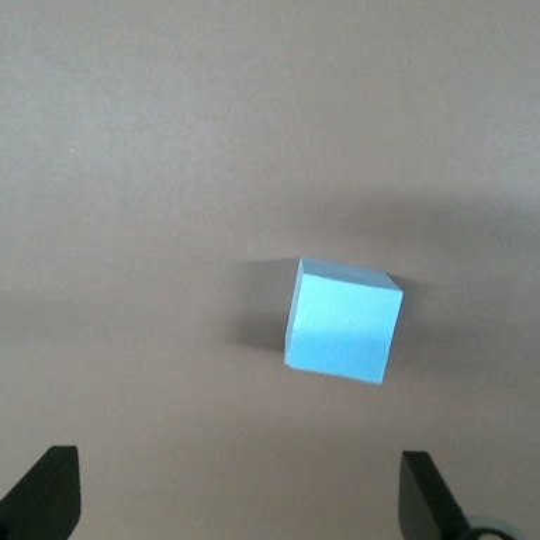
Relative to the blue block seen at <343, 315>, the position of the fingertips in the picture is lower.
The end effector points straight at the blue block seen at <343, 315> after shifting 5.1 cm right and 2.5 cm up.
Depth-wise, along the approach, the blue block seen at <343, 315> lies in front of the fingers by 16.3 cm.
